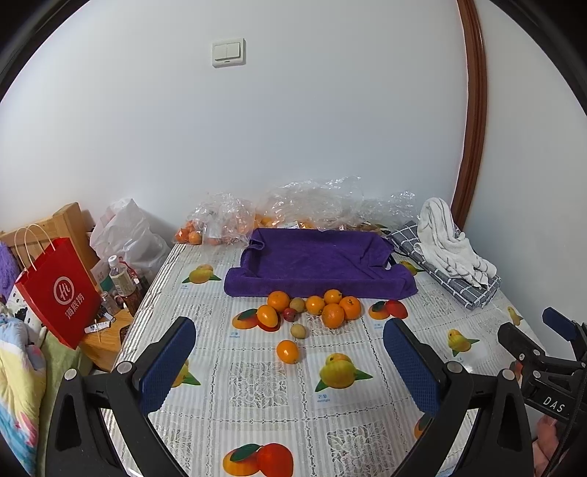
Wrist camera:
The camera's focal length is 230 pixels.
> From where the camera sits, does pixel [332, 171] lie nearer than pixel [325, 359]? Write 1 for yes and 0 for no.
0
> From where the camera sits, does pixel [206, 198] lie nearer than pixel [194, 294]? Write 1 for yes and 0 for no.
0
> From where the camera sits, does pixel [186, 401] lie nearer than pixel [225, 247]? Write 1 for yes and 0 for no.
1
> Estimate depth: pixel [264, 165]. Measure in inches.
Roughly 23.8in from the viewpoint.
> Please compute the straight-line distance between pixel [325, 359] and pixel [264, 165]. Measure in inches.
About 20.5in apart.
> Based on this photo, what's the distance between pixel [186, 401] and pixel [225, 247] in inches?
I'd say 15.5in.
